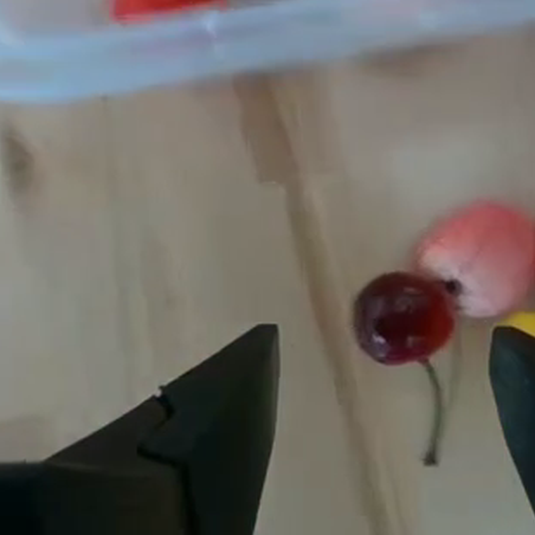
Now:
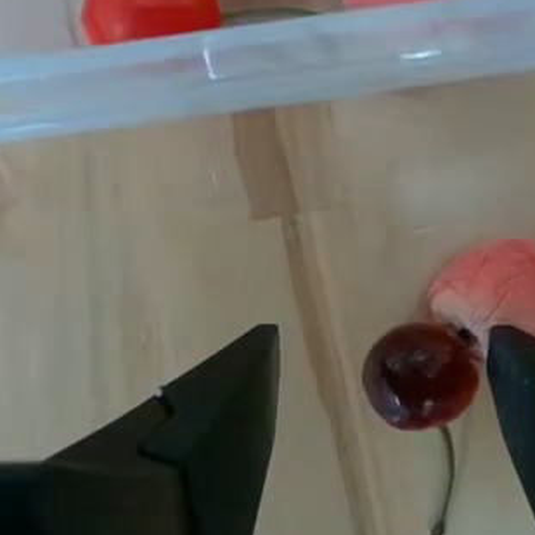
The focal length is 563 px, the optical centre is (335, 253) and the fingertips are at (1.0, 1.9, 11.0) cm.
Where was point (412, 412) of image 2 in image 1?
[396, 347]
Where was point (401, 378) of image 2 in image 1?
[384, 316]
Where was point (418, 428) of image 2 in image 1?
[401, 362]
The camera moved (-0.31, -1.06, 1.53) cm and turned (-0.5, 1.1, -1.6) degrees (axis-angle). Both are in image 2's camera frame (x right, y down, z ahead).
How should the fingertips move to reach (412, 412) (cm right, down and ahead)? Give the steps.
Match in image 1: (396, 347)
Lens distortion: small
Corrected for the turn = (396, 347) rotated by (0.5, -1.1, 1.6) degrees = (382, 343)
Parallax in y = 343 − 412 = -69 px
Pixels from centre = 343 − 253 = 90 px
Depth = (focal length × move down − pixels from centre × move ahead) ÷ parallax = (563 × (-1.06) − 90 × 1.53) ÷ (-69) = (-596.78 − 137.7) ÷ (-69) = -734.48 ÷ (-69) = 10.6 cm
Right of the camera = (x − centre x) × depth ÷ focal length = (412 − 335) × 10.6 ÷ 563 = 1.4 cm
Down from the camera = (y − centre y) × depth ÷ focal length = (412 − 253) × 10.6 ÷ 563 = 3.0 cm
Offset = (right, down, depth) − fingertips = (1.4, 3.0, 10.6) − (1.0, 1.9, 11.0) = (0.4, 1.1, -0.4) cm
Between the fingers? yes
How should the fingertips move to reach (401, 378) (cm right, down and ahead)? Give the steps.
Match in image 1: (384, 316)
Lens distortion: small
Corrected for the turn = (384, 316) rotated by (0.5, -1.1, 1.6) degrees = (371, 312)
Parallax in y = 312 − 378 = -66 px
Pixels from centre = 312 − 253 = 59 px
Depth = (focal length × move down − pixels from centre × move ahead) ÷ parallax = (563 × (-1.06) − 59 × 1.53) ÷ (-66) = (-596.78 − 90.27) ÷ (-66) = -687.05 ÷ (-66) = 10.4 cm
Right of the camera = (x − centre x) × depth ÷ focal length = (401 − 335) × 10.4 ÷ 563 = 1.2 cm
Down from the camera = (y − centre y) × depth ÷ focal length = (378 − 253) × 10.4 ÷ 563 = 2.3 cm
Offset = (right, down, depth) − fingertips = (1.2, 2.3, 10.4) − (1.0, 1.9, 11.0) = (0.2, 0.4, -0.6) cm
Between the fingers? yes
